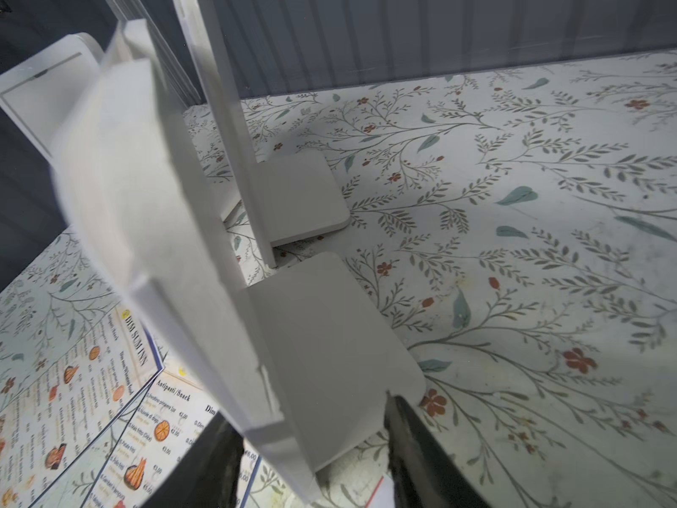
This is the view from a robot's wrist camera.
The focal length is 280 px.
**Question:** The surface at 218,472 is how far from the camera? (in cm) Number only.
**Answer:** 7.0

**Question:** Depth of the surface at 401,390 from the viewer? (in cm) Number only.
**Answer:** 19.8

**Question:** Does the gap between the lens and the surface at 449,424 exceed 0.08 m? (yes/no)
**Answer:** yes

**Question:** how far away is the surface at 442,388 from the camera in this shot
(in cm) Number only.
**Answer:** 19.7

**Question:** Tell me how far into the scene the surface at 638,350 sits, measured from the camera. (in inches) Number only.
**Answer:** 7.2

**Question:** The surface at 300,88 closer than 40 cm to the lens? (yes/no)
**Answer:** no

